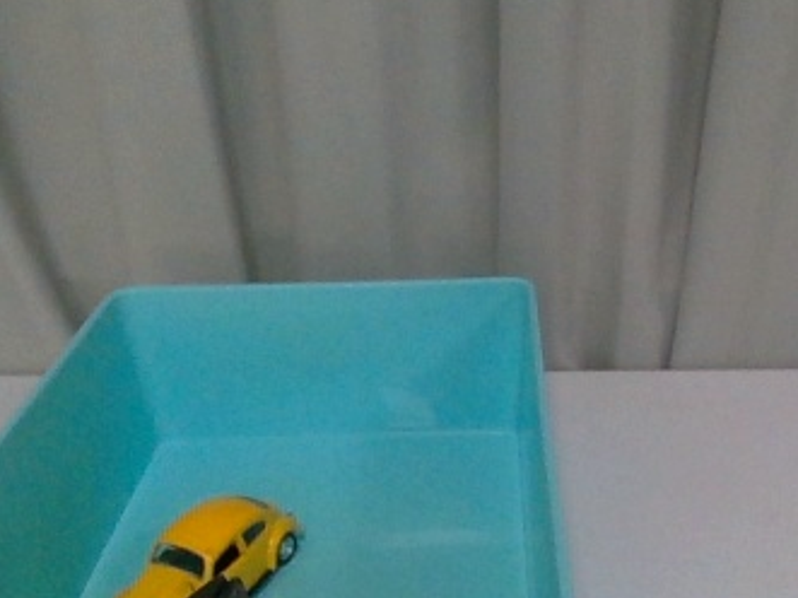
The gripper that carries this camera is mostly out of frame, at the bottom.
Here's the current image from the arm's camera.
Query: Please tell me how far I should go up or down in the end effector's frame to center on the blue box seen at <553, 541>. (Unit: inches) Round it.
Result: The TCP, moving up or down in the tool frame to center on the blue box seen at <553, 541>, needs to go 6 in down.
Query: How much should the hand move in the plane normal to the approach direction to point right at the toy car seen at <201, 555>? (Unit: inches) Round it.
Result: To line the gripper up with the toy car seen at <201, 555> in its own frame, it should move 6 in left and 8 in down.
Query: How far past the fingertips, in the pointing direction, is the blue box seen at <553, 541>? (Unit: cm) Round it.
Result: That'd be 20 cm.
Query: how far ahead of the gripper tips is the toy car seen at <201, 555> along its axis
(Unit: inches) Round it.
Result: The toy car seen at <201, 555> is 10 in ahead.
